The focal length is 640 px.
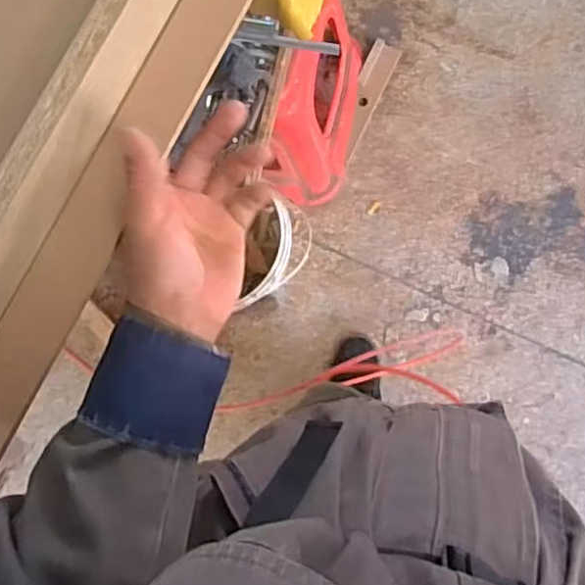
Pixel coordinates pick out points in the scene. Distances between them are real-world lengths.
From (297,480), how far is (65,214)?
24.7cm

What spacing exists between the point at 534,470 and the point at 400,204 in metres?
0.977

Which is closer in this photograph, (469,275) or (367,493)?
(367,493)

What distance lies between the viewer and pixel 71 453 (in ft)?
1.308

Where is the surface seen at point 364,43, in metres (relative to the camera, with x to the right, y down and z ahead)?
(0.175, -0.605, 1.475)

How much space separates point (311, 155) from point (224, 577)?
43.53 inches

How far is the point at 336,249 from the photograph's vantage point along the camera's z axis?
148.2 centimetres

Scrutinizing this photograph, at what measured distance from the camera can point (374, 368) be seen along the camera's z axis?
1.242 m

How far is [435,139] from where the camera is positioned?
4.837 feet

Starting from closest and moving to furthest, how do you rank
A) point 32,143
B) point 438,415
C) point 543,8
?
point 32,143 < point 438,415 < point 543,8

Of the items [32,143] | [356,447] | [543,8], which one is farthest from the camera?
[543,8]

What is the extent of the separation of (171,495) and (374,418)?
0.231 metres

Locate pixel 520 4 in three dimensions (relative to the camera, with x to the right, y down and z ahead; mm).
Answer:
(563, -709, 1449)

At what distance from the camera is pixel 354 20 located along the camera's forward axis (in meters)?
1.477

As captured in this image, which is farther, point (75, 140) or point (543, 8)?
point (543, 8)

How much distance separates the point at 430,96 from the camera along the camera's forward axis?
1.475m

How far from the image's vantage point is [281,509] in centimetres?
46.4

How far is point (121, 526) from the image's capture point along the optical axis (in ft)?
1.318

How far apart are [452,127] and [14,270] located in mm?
1246

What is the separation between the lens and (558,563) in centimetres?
44.3

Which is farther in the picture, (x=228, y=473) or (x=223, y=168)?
(x=228, y=473)

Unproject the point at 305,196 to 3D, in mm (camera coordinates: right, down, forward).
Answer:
(33, -225, 1453)

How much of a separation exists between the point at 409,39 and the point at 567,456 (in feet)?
3.373
